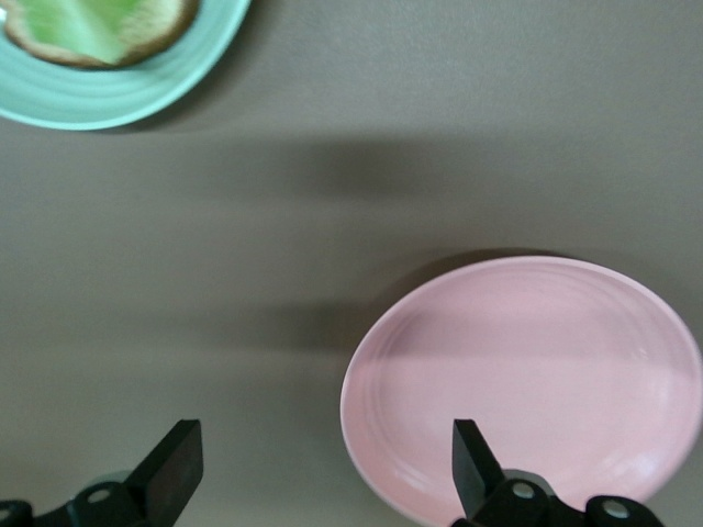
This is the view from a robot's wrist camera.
Operator: lateral delta fingertips to the blue plate at (42, 93)
Round it.
Robot: left 0.14 meters
Operator: Looking at the gripper, is the pink plate at (572, 365) off to its left or its right?
Robot: right
Operator: How deep is the blue plate at (42, 93) relative to the fingertips, in the gripper's pointing direction? Round it.
Robot: 0.05 meters
Operator: My camera shows the blue plate at (42, 93); should I move up or down in this frame to point straight at it?
Robot: up
Operator: How far is the pink plate at (572, 365) from where the picture was taken? Round it.
Robot: 0.25 meters
